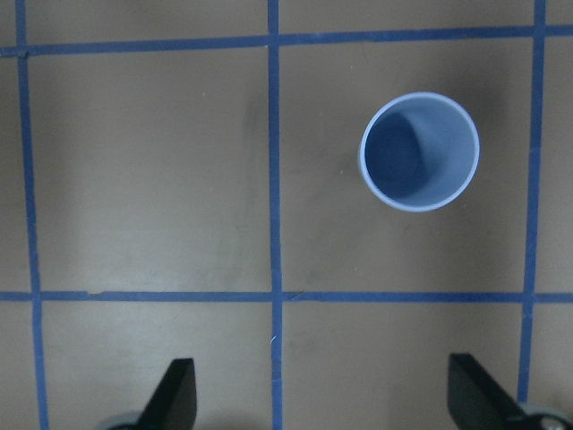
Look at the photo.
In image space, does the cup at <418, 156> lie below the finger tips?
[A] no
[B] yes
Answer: [A]
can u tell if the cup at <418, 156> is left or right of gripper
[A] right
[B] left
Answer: [A]
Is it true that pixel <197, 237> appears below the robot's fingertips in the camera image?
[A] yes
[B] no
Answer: [B]
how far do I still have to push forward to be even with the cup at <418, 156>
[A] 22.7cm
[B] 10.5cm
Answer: [A]
